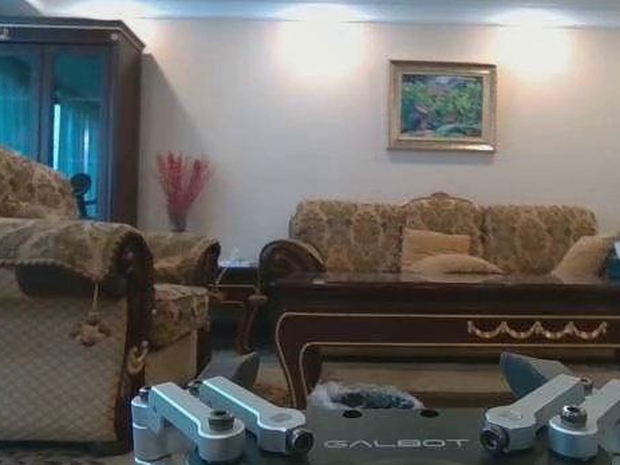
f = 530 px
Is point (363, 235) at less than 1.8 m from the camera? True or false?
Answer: False
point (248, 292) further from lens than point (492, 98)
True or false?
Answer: False
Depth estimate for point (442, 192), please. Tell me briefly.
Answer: 3.76 m.
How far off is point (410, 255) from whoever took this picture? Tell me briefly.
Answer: 3.37 m or so.
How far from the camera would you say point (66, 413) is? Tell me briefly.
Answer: Looks like 1.53 m.
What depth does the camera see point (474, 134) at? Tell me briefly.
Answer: Roughly 3.81 m from the viewpoint.
